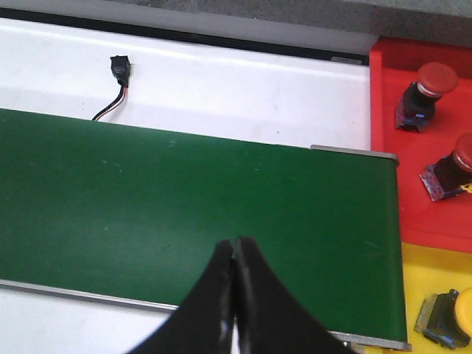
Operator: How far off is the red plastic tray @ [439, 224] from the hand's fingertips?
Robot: 12.6 inches.
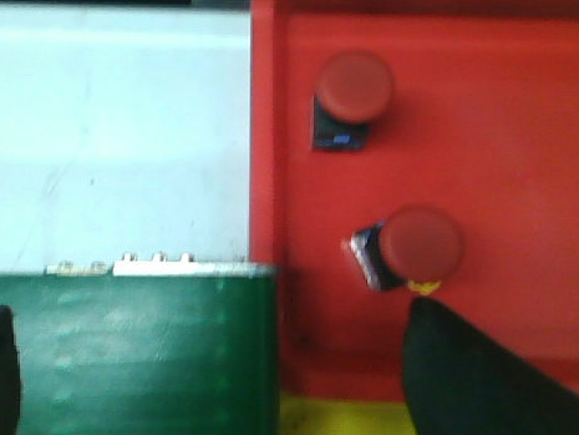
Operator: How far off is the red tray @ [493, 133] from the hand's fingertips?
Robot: 12.2 inches.
